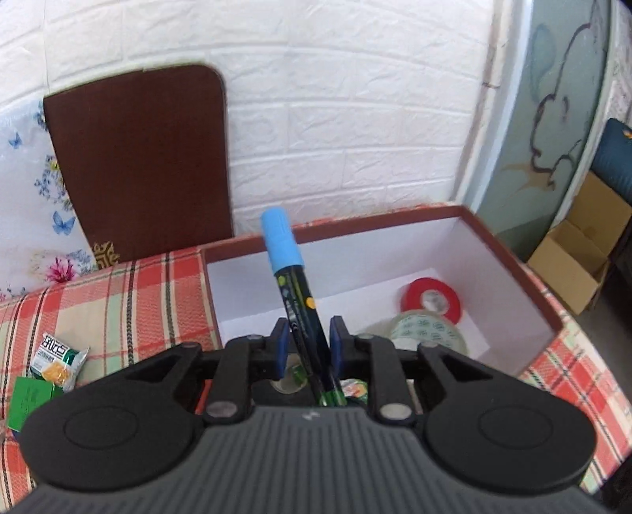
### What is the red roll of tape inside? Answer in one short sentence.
The red roll of tape is in the white-lined box on the table.

### Is point [481, 222] less than 0.4 m from the camera?
Yes.

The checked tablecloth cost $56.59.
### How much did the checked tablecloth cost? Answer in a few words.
$56.59

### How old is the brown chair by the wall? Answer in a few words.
Can't tell from the photo.

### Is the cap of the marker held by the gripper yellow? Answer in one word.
No

